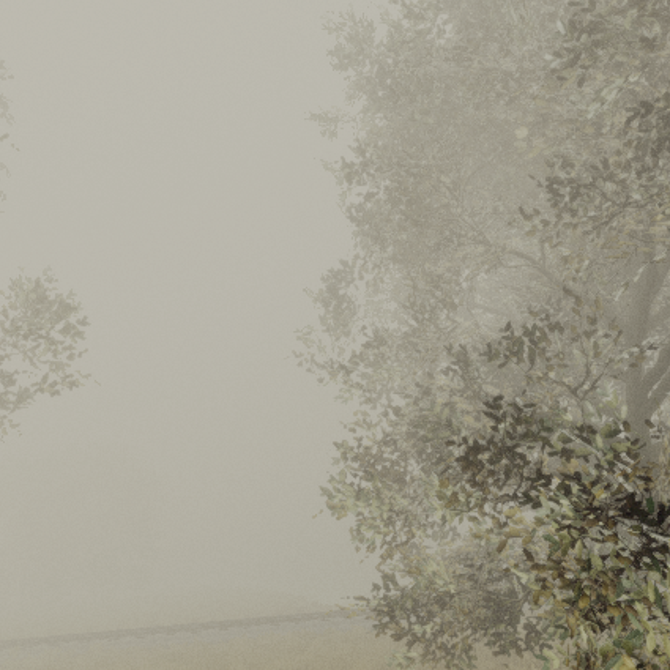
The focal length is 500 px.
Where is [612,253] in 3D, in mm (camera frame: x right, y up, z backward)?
(5554, 1602, -10263)

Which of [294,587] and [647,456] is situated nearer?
[647,456]

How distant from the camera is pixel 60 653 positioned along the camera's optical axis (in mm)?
20103

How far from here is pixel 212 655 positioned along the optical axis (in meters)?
17.6

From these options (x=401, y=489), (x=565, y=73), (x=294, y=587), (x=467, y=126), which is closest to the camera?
(x=565, y=73)

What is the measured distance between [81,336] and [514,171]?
1013 centimetres

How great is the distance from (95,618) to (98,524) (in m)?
19.8

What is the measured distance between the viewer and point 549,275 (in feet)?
35.3

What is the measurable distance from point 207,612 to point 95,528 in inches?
973

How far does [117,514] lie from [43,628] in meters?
18.5

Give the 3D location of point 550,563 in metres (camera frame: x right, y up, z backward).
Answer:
(2.32, -2.47, -5.30)

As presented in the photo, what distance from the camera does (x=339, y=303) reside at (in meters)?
13.8

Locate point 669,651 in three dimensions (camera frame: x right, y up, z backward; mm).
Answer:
(2588, -2463, -3783)

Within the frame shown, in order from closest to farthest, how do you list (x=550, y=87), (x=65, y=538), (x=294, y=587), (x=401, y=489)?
(x=550, y=87) < (x=401, y=489) < (x=65, y=538) < (x=294, y=587)

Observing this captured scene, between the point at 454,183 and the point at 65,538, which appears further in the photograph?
the point at 65,538

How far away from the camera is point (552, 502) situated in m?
4.94

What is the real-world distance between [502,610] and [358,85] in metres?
11.0

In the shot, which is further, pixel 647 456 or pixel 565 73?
pixel 647 456

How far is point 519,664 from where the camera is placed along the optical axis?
1371 centimetres
